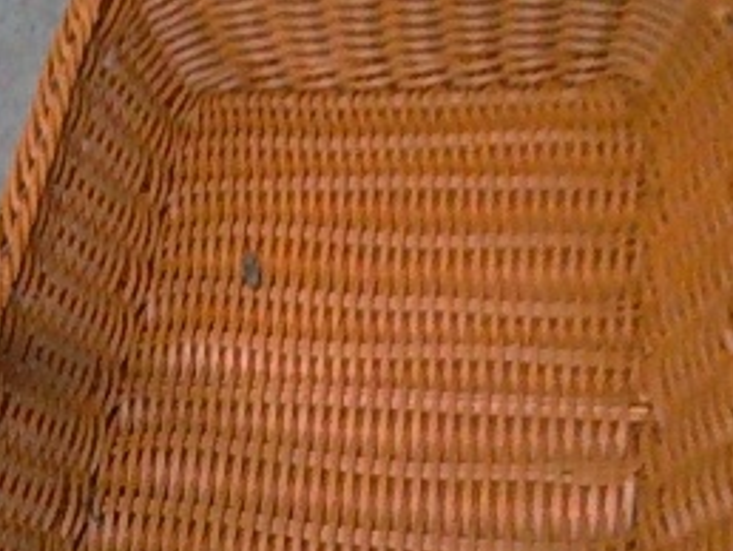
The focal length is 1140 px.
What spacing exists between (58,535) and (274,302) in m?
0.111

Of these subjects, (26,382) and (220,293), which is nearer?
(26,382)

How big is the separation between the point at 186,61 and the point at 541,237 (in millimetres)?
157

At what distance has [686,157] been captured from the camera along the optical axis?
15.70 inches

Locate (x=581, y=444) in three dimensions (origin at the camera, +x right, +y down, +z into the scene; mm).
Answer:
(65, 52, 359)

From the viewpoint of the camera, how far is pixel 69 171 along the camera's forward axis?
394 millimetres

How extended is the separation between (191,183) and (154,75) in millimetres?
48

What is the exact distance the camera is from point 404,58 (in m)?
0.448

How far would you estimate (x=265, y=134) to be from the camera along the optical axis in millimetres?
447

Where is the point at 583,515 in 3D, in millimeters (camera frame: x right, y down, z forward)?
(63, 71, 344)

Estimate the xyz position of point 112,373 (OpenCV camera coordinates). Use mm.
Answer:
(-87, 34, 382)

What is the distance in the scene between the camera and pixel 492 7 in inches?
17.12

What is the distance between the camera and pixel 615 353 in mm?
378

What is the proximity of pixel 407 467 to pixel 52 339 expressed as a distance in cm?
12.2

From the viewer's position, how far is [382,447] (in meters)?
0.362

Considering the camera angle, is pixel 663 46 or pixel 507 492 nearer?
pixel 507 492

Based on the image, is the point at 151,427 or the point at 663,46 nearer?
the point at 151,427

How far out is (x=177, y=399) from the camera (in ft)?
1.243

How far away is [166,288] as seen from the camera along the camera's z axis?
40.7 centimetres

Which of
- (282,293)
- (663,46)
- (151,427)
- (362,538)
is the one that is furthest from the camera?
(663,46)

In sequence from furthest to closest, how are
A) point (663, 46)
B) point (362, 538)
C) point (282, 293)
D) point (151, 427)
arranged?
point (663, 46) → point (282, 293) → point (151, 427) → point (362, 538)

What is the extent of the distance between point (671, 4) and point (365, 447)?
0.191m

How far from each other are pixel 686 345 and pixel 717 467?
47 millimetres
